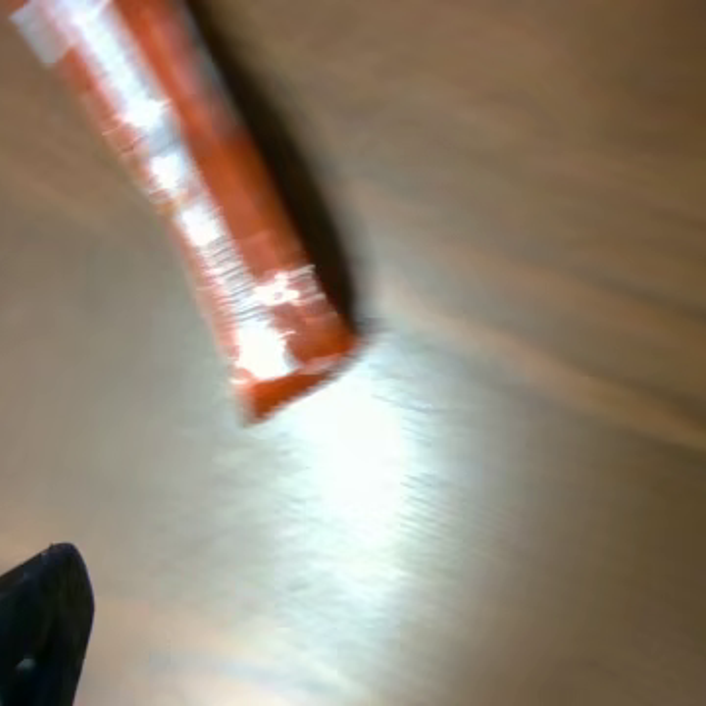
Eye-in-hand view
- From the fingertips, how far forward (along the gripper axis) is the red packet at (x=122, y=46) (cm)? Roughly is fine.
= 16
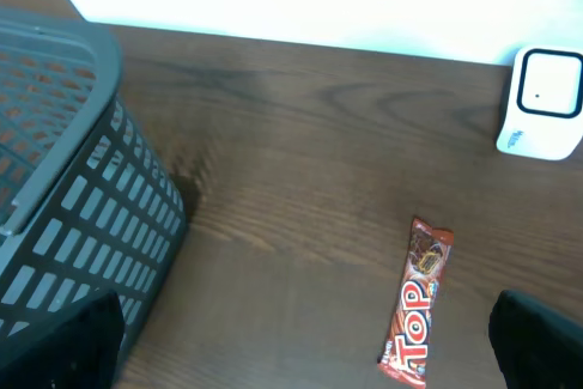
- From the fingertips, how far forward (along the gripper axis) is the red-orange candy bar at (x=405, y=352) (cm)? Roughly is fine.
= 22
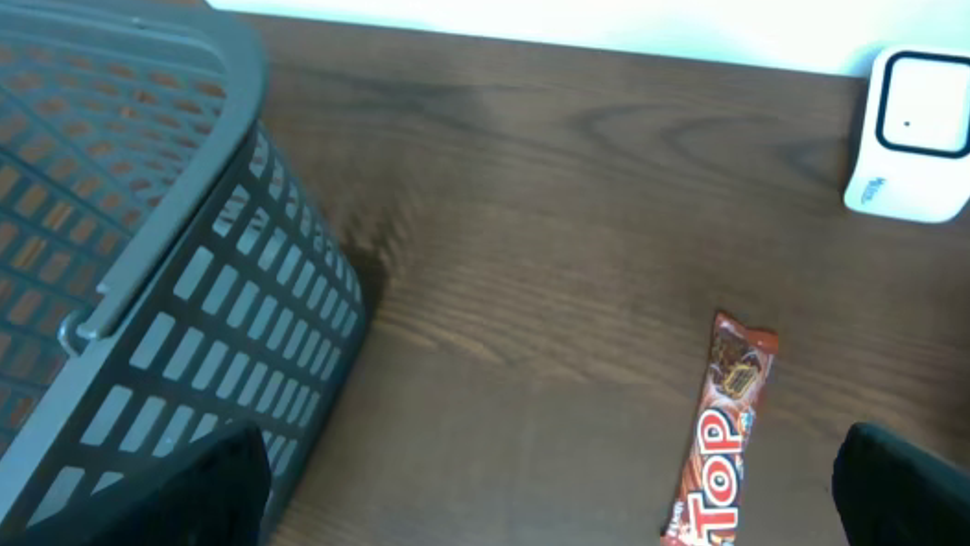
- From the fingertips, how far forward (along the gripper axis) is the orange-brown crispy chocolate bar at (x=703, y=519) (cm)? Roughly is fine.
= 22
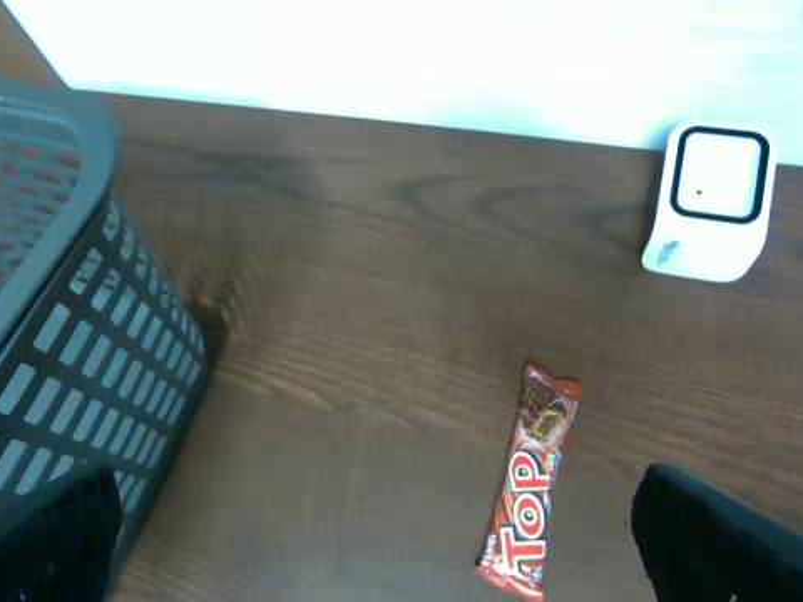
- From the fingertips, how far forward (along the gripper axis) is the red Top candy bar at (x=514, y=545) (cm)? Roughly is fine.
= 22
